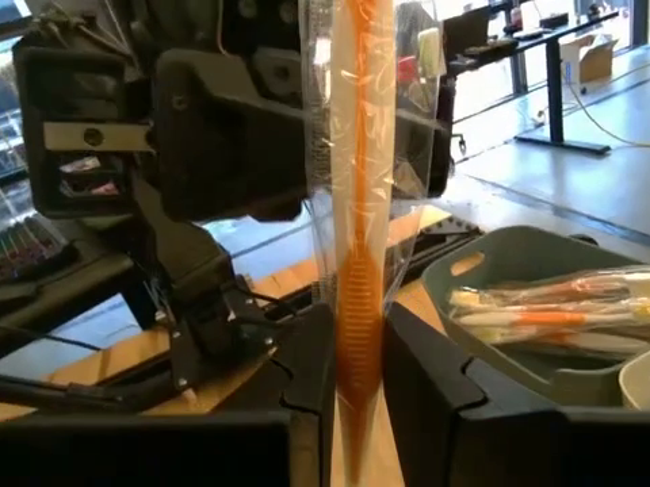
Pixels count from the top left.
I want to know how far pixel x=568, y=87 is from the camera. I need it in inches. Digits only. 150.2
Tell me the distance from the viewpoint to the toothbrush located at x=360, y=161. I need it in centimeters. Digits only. 9.4
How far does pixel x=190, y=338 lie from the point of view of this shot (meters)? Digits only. 0.546
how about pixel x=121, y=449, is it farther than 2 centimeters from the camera Yes
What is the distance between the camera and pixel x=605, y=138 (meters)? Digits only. 2.879
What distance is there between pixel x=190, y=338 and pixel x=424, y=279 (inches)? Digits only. 11.8
